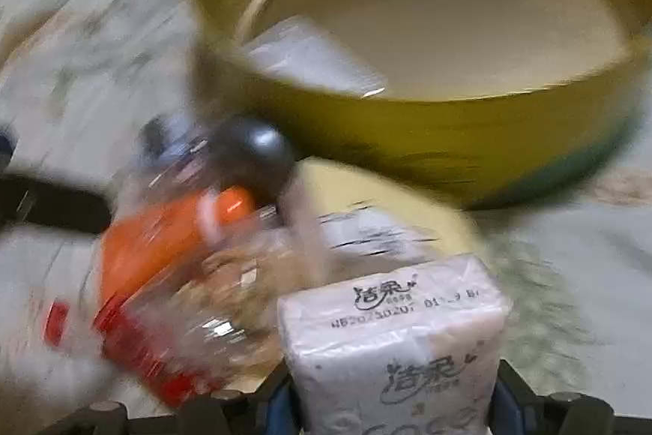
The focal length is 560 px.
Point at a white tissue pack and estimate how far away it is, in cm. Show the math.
Location: (393, 359)
Opposite edges: (302, 406), (498, 359)
Apparent size = sqrt((498 - 302)^2 + (406 - 359)^2) = 202 px
True size: about 4.1 cm
Distance = focal length * true size / apparent size = 560 * 4.1 / 202 = 11.4 cm
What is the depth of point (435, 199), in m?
0.242
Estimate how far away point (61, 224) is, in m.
0.153
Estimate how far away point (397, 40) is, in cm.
32.8
